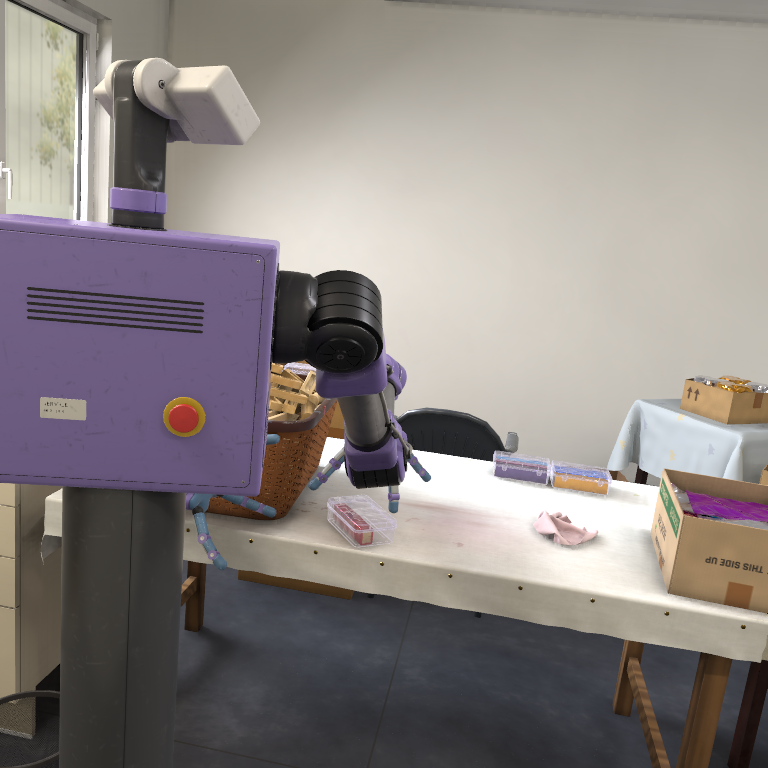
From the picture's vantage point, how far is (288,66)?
430.9 cm

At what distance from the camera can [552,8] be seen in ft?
13.055

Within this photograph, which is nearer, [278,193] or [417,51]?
[417,51]

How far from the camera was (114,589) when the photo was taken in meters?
0.888

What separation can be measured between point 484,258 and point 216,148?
177.1cm

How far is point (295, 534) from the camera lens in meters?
1.651

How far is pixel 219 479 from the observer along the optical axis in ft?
2.849

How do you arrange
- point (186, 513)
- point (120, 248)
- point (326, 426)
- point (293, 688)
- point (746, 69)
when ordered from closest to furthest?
point (120, 248), point (186, 513), point (326, 426), point (293, 688), point (746, 69)

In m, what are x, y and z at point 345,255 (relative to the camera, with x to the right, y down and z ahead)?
(-0.235, -0.785, 4.464)

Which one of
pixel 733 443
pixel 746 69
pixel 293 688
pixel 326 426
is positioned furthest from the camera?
pixel 746 69

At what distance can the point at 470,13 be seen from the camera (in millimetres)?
4087

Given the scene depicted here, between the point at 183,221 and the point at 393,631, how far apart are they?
300.7cm

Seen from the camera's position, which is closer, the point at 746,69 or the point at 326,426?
the point at 326,426

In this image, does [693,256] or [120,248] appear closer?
[120,248]

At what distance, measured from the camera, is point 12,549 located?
179.7 centimetres

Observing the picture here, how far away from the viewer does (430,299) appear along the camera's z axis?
14.523 ft

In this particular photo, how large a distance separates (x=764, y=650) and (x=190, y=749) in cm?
147.5

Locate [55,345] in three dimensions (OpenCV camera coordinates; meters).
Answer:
(-0.365, -0.043, 0.812)

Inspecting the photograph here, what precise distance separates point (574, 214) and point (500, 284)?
1.880 ft

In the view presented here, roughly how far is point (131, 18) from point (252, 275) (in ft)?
12.687

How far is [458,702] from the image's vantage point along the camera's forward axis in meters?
2.325

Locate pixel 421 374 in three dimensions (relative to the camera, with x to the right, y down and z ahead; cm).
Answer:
(23.2, -5.9, 452.4)

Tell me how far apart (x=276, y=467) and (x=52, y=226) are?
0.950 meters
